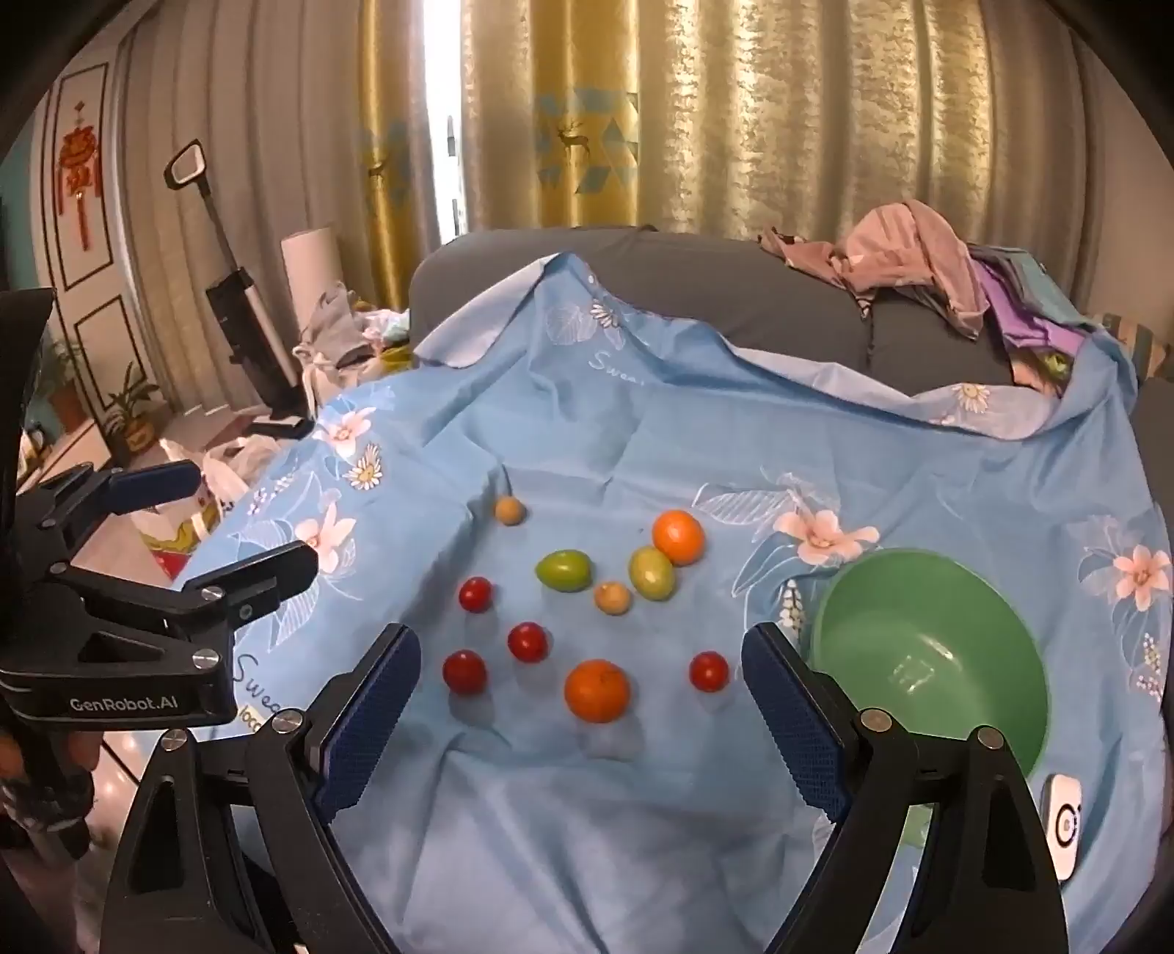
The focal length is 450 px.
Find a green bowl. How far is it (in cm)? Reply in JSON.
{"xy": [919, 641], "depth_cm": 28.0}
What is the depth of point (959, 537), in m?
0.379
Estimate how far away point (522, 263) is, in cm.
63.7
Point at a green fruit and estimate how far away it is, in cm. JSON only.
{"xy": [564, 571], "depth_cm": 34.8}
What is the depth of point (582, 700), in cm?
25.9
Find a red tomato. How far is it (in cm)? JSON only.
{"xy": [467, 674], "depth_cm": 27.9}
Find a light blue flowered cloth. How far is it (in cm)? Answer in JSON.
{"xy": [507, 826], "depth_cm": 19.6}
